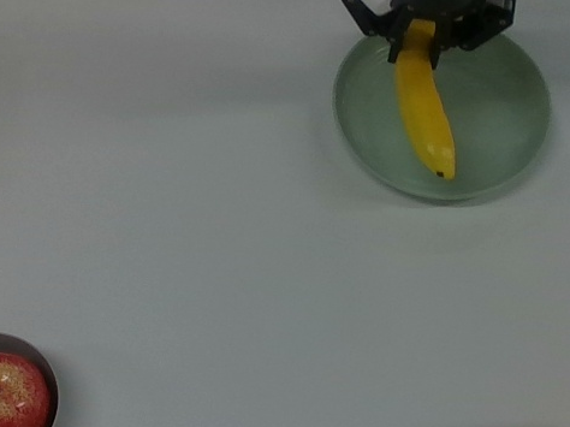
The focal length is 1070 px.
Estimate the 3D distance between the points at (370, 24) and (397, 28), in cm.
2.3
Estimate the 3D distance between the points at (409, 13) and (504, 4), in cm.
7.4
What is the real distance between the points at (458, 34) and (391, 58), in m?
0.065
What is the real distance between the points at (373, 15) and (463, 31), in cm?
7.4
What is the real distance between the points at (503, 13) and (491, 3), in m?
0.013
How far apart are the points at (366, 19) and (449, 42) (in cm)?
7.1
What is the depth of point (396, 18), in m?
0.842
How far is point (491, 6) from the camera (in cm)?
82.8
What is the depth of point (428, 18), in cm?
84.5
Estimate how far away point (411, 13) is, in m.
0.829
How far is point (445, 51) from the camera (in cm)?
89.4
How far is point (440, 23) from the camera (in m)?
0.839
